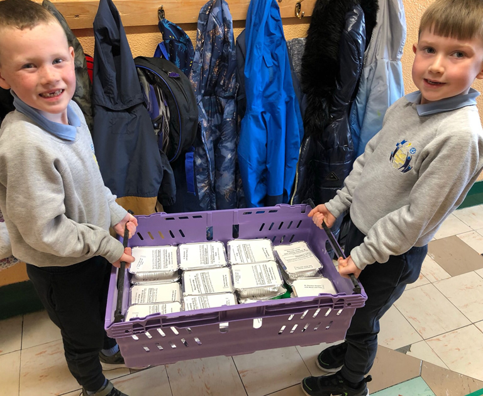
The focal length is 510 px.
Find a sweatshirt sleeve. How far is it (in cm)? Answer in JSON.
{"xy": [49, 207], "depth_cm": 110.8}
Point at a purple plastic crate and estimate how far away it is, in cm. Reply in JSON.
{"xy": [235, 318], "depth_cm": 119.5}
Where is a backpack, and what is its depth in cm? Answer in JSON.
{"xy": [169, 104], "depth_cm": 161.2}
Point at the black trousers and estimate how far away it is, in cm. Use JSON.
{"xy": [376, 302], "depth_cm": 137.3}
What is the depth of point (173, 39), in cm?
164.0
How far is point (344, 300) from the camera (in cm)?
120.5
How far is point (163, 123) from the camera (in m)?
1.628
